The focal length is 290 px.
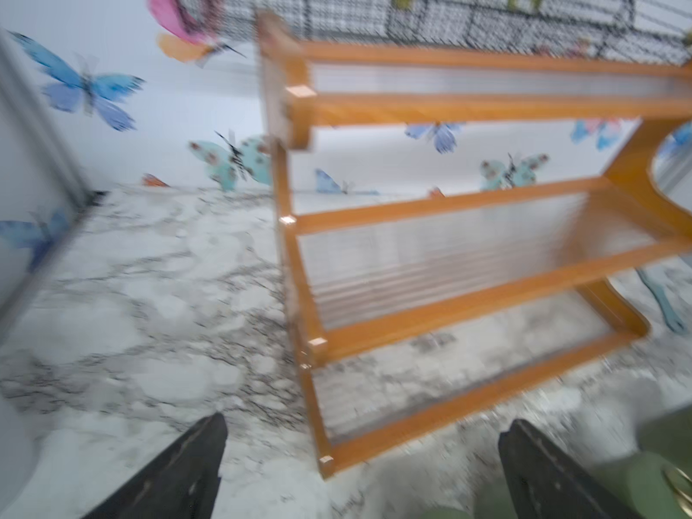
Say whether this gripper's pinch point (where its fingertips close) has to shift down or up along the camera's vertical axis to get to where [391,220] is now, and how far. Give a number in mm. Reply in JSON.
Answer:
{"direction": "up", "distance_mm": 90}

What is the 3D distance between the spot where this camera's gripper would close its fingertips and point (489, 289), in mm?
195

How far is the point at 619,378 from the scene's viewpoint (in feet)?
1.228

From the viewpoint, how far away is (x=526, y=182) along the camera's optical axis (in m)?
0.633

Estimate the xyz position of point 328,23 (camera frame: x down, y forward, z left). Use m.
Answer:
(-0.309, 0.413, 0.024)

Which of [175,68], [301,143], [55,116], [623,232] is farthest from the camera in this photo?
[55,116]

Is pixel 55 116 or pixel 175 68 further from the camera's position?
pixel 55 116

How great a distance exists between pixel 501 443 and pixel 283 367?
295mm

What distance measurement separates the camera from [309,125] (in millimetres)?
132

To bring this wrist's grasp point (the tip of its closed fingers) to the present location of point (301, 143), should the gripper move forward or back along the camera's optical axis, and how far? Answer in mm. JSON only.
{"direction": "forward", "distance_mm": 42}

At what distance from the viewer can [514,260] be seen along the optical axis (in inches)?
11.08

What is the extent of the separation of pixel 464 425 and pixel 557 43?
1.851ft

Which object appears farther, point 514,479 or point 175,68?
point 175,68

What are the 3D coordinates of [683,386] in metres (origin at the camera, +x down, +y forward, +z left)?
(0.163, 0.374, -0.464)

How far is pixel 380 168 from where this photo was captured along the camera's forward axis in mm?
566

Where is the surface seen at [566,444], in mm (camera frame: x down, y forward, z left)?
(198, 317, -253)

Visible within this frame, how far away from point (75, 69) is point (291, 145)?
482mm

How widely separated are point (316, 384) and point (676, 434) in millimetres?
377

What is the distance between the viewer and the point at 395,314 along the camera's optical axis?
21.9cm

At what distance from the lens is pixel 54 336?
35.6 centimetres

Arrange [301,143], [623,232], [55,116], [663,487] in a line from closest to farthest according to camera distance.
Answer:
[301,143] → [663,487] → [623,232] → [55,116]

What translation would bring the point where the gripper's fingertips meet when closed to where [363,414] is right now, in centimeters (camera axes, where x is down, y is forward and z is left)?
(10.9, 22.5, -1.6)

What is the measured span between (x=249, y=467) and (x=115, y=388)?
0.559 ft

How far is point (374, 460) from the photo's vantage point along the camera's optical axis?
29.5 cm

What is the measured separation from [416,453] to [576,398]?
0.224 metres

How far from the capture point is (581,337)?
1.331 feet

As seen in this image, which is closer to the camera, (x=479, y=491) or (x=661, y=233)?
(x=479, y=491)
